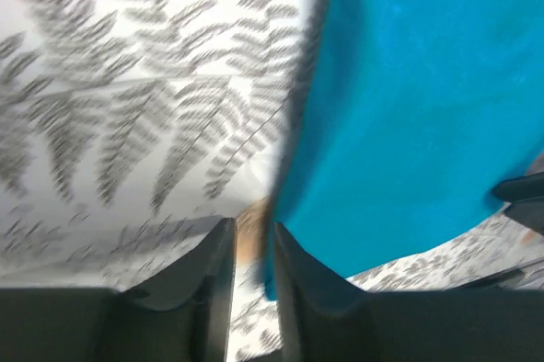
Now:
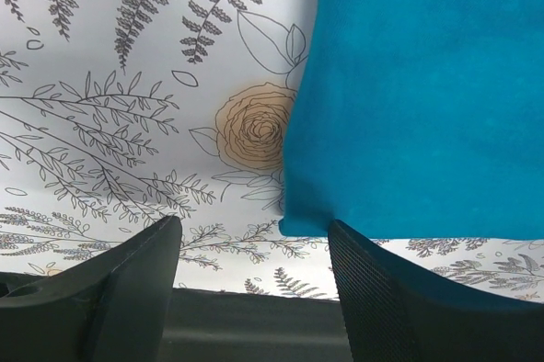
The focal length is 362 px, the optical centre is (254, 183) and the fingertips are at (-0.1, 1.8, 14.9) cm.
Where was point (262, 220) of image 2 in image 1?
[254, 297]
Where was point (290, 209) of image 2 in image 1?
[273, 278]
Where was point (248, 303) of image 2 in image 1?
out of view
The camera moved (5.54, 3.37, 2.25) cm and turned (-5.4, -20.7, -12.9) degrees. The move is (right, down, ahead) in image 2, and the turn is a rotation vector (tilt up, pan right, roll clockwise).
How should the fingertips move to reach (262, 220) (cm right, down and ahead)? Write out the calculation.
Match in image 1: (254, 297)
Lens distortion: small
Corrected for the turn = (254, 297) rotated by (5.4, 20.7, 12.9) degrees = (365, 278)
Parallax in x = 365 - 262 = 103 px
Pixels from centre = 365 - 254 = 111 px
Depth = (focal length · move right - pixels from centre · move ahead) / parallax = (362 · 5.54 - 111 · 2.25) / 103 = (2005.48 - 249.75) / 103 = 1755.73 / 103 = 17.0 cm
Right of the camera = (x - centre x) · depth / focal length = (262 - 254) · 17.0 / 362 = 0.4 cm
Down from the camera = (y - centre y) · depth / focal length = (220 - 183) · 17.0 / 362 = 1.7 cm
From the fingertips = (right, down, depth) - fingertips = (0.4, 1.7, 17.0) - (-0.1, 1.8, 14.9) = (0.5, -0.1, 2.1) cm
Would closing now pinch that exact spot? maybe
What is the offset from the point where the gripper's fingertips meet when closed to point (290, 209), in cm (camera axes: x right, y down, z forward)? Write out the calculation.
Match in image 1: (273, 278)
Lens distortion: small
Corrected for the turn = (273, 278) rotated by (5.4, 20.7, 12.9) degrees = (390, 265)
Parallax in x = 390 - 290 = 100 px
Pixels from centre = 390 - 254 = 136 px
Depth = (focal length · move right - pixels from centre · move ahead) / parallax = (362 · 5.54 - 136 · 2.25) / 100 = (2005.48 - 306) / 100 = 1699.48 / 100 = 17.0 cm
Right of the camera = (x - centre x) · depth / focal length = (290 - 254) · 17.0 / 362 = 1.7 cm
Down from the camera = (y - centre y) · depth / focal length = (209 - 183) · 17.0 / 362 = 1.2 cm
From the fingertips = (right, down, depth) - fingertips = (1.7, 1.2, 17.0) - (-0.1, 1.8, 14.9) = (1.8, -0.6, 2.1) cm
Would closing now pinch that exact spot? no
